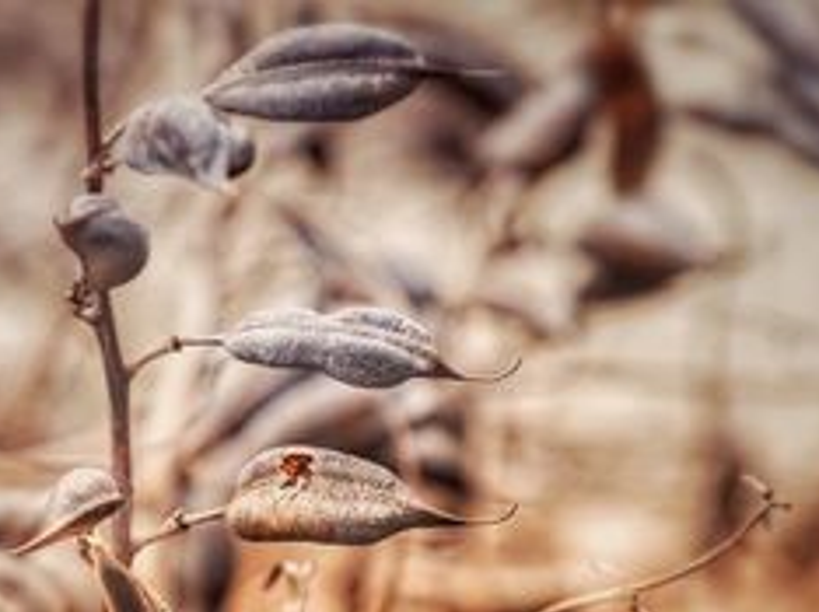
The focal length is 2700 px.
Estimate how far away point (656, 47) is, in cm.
45.4
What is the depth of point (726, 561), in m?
0.43
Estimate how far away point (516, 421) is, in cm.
42.8
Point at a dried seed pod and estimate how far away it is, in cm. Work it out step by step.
Position in the image: (344, 347)
Edges: (218, 337), (512, 368)
Span in the image = sqrt((512 - 218)^2 + (368 - 337)^2) = 296 px
Real span: about 3.9 cm
Distance from the camera = focal length * real span / span in the image = 2700 * 3.9 / 296 = 35.6 cm
